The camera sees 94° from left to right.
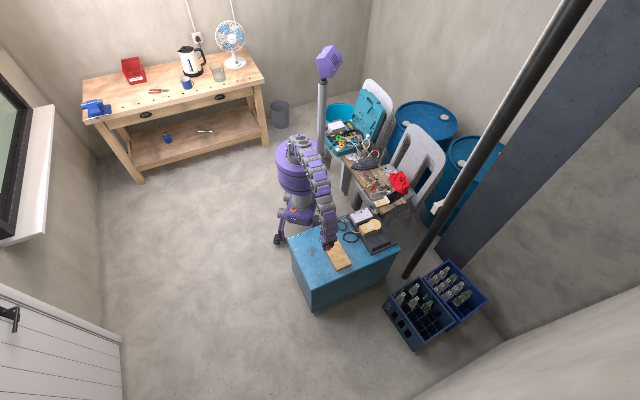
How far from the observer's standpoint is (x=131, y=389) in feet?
6.689

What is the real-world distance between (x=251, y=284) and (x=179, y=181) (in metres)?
1.429

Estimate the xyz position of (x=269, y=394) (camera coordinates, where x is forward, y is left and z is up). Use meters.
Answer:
(2.037, 0.344, -1.326)

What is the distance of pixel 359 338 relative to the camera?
225.9 centimetres

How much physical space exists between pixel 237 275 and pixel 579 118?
2428 mm

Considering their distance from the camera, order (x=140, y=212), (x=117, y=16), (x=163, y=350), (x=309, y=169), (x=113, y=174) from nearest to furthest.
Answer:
(x=309, y=169) < (x=163, y=350) < (x=117, y=16) < (x=140, y=212) < (x=113, y=174)

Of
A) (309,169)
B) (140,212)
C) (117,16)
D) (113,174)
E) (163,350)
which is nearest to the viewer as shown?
(309,169)

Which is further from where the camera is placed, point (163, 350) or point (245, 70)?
point (245, 70)

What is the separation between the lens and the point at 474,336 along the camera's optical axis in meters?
2.283

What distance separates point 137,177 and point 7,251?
146.5 centimetres

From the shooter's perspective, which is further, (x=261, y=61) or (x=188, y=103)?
(x=261, y=61)

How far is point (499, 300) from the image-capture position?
2.164 meters

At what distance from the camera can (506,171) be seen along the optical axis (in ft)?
5.746

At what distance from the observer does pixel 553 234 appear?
1.617 m

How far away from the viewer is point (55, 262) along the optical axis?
200.1 cm

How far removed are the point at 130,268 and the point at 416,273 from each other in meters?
2.454

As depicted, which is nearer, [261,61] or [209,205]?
[209,205]

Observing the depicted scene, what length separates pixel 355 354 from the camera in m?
2.193

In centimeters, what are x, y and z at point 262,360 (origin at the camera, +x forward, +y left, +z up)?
(215.8, 41.5, -116.0)

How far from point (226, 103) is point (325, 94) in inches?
85.92

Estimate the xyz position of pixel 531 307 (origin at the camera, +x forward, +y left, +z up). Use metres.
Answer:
(1.920, -1.359, -0.691)

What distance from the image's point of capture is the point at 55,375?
1512 millimetres

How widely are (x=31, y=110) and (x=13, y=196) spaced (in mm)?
908
